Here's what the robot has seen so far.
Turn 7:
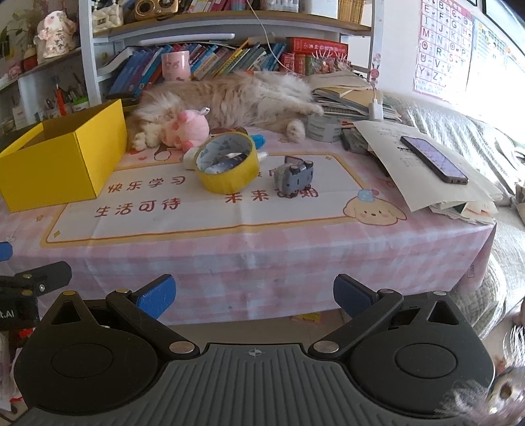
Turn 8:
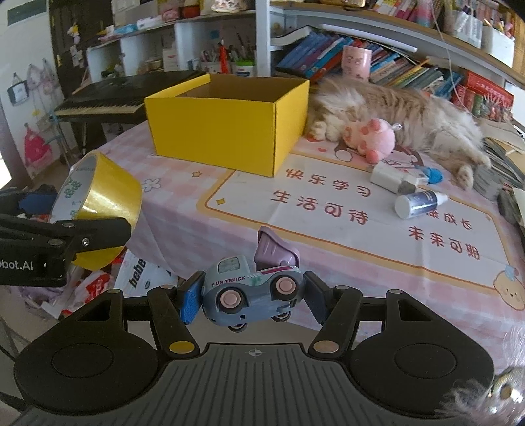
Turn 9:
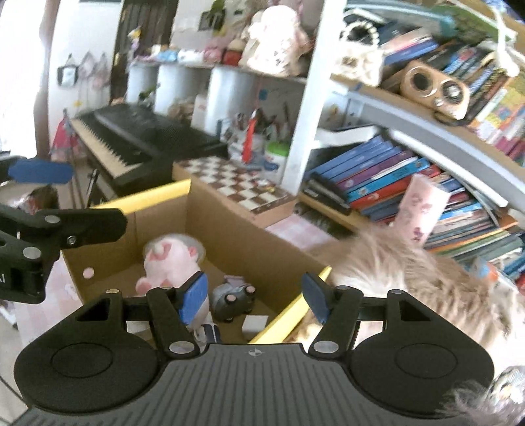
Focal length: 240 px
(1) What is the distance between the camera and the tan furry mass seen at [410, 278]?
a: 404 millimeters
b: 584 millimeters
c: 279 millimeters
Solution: c
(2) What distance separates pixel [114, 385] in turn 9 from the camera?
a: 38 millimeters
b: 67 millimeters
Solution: a
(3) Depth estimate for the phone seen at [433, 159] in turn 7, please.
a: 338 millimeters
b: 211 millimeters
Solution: a
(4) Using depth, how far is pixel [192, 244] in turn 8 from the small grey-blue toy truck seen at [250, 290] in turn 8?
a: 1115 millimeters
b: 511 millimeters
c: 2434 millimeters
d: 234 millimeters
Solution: d
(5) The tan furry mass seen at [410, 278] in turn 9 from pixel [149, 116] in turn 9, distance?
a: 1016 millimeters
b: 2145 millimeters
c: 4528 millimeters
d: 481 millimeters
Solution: a
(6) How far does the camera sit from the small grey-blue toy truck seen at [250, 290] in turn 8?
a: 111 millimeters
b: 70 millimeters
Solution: a
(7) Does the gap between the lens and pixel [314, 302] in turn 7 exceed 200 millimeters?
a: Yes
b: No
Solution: a
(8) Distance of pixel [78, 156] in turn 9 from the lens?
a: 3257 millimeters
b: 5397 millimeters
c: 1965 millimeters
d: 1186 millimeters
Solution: c
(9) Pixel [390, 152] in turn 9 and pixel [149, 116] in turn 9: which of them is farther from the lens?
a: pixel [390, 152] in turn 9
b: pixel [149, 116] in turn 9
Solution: b
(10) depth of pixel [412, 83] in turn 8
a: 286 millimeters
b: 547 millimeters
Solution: b
